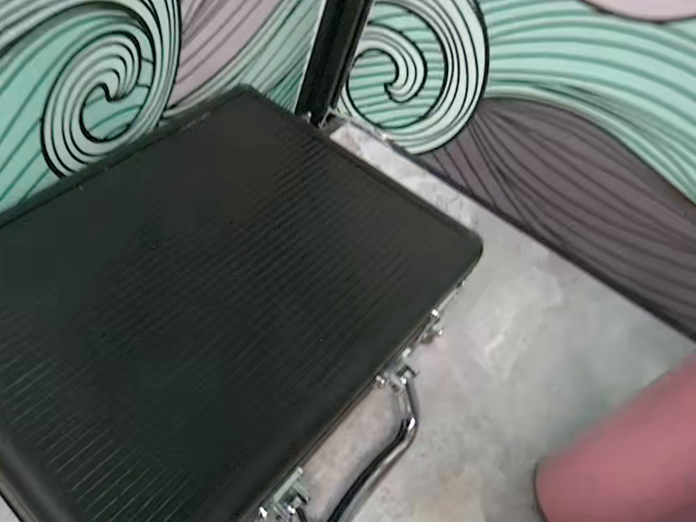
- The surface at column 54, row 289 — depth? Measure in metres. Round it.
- Its depth is about 0.27 metres.
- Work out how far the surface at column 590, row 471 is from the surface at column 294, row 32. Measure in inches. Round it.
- That's roughly 15 inches.
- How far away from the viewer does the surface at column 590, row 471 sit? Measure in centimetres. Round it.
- Roughly 33 centimetres.
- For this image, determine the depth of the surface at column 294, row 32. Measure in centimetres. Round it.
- 50 centimetres.
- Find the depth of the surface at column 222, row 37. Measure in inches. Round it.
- Depth: 16 inches.
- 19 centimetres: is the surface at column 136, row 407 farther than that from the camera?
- Yes.
